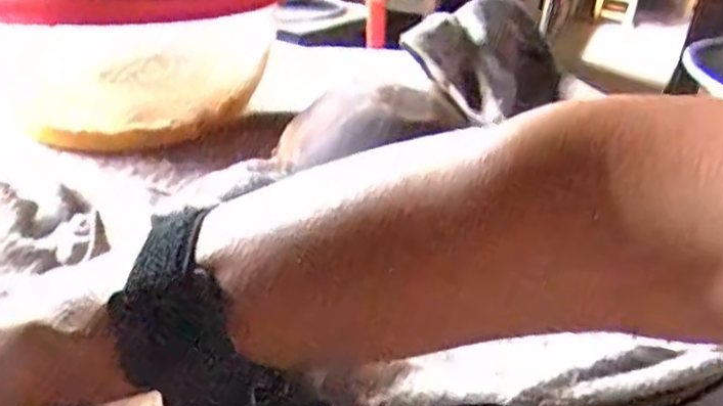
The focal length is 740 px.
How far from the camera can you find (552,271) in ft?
0.717

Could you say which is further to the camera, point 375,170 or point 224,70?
point 224,70

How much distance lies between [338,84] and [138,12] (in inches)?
15.87

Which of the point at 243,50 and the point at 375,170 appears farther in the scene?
the point at 243,50

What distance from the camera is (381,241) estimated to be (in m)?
0.228

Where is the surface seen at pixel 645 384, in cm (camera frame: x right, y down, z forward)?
(12.2, 7.8, 30.9)

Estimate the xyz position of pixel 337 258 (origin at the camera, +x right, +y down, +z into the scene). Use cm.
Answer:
(-0.7, 1.7, 23.5)

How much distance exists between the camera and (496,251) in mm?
219

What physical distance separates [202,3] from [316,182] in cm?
27.5

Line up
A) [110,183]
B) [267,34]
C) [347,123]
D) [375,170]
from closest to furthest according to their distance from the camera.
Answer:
[375,170] → [347,123] → [110,183] → [267,34]

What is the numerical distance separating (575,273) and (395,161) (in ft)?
0.251

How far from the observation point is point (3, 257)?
392 millimetres

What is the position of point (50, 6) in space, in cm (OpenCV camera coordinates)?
(-17.9, -11.4, 44.9)

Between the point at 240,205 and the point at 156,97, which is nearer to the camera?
the point at 240,205

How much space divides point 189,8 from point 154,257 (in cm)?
28.7

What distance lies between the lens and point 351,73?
2.770ft

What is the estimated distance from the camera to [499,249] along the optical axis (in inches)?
8.62

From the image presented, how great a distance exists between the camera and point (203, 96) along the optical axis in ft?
1.693

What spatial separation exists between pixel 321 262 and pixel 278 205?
41 mm

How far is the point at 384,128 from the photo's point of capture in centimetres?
42.0

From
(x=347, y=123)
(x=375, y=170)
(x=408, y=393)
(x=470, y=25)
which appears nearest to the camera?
(x=375, y=170)

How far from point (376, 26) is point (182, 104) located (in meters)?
0.421

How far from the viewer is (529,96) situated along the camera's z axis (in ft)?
2.418
